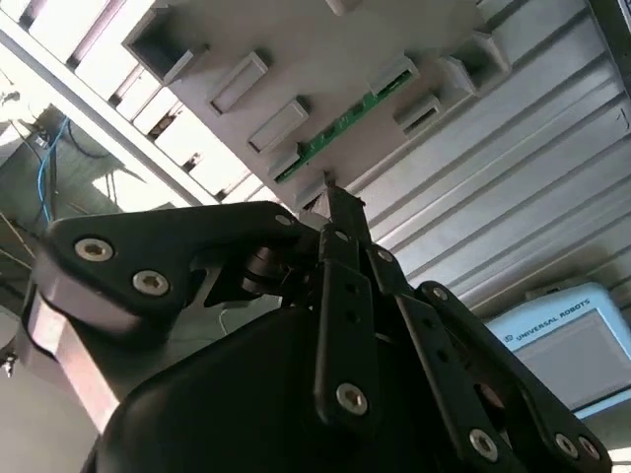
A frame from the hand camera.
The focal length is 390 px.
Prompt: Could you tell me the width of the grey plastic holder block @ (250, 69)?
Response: To fit around the grey plastic holder block @ (250, 69), the fingers should spread 19 millimeters.

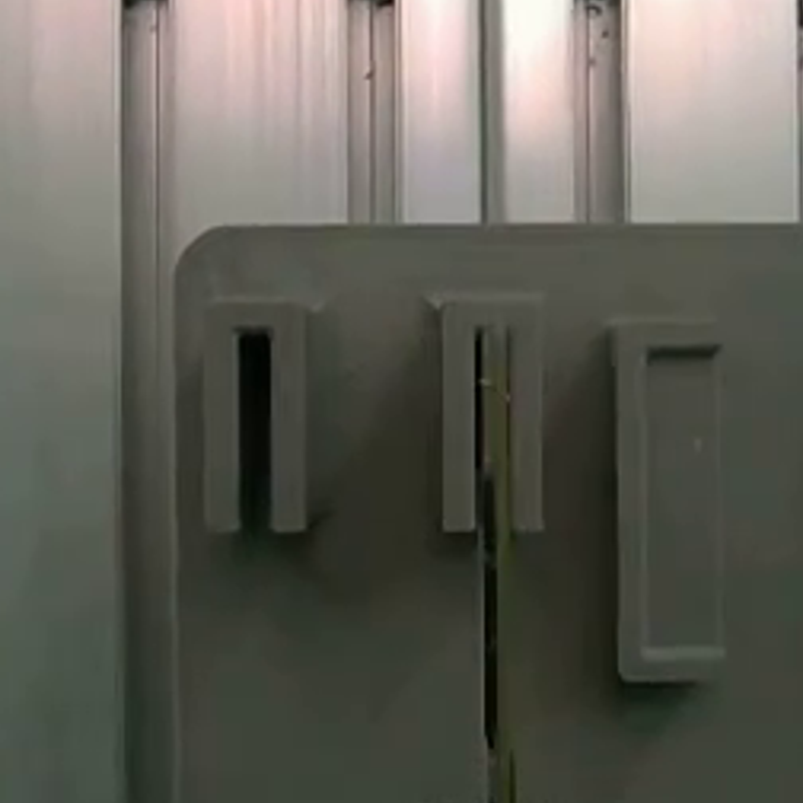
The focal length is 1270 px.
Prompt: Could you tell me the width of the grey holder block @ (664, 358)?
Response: To fit around the grey holder block @ (664, 358), the fingers should spread 18 millimeters.

